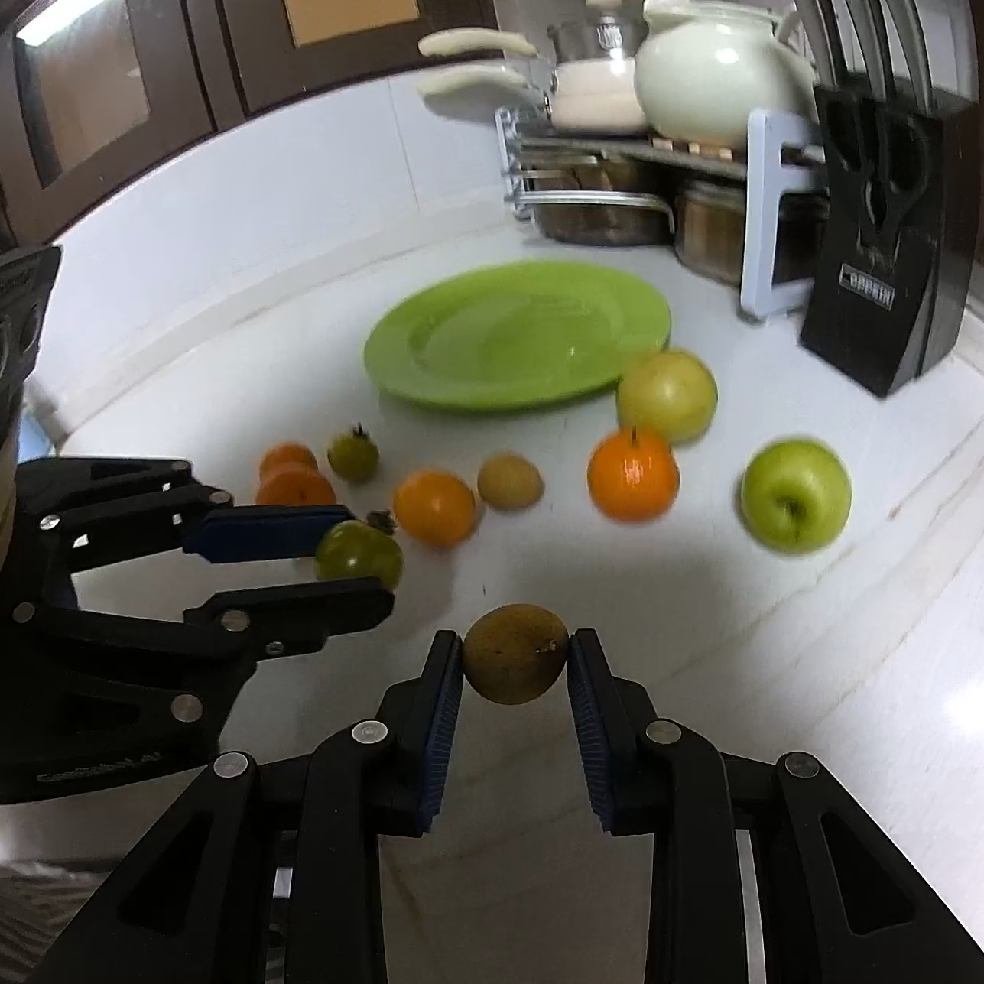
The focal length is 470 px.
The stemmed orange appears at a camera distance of 0.19 m.
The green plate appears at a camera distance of 0.32 m.
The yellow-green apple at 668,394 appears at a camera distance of 0.21 m.
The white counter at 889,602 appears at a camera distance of 0.16 m.
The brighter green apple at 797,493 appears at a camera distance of 0.16 m.
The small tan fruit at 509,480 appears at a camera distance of 0.21 m.
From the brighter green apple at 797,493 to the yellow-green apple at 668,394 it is 0.08 m.
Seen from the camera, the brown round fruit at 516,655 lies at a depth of 0.11 m.
